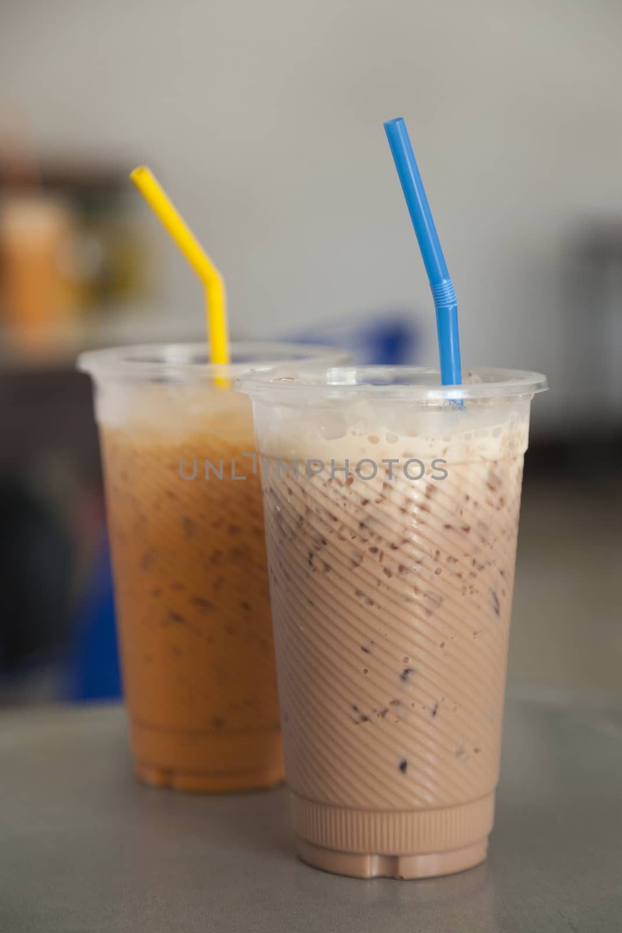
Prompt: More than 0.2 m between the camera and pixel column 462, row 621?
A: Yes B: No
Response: A

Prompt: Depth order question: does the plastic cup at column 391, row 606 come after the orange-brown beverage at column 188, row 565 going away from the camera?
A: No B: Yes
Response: A

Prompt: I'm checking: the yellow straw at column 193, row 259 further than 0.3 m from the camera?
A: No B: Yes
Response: B

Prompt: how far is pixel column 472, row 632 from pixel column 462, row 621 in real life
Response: 0.006 m

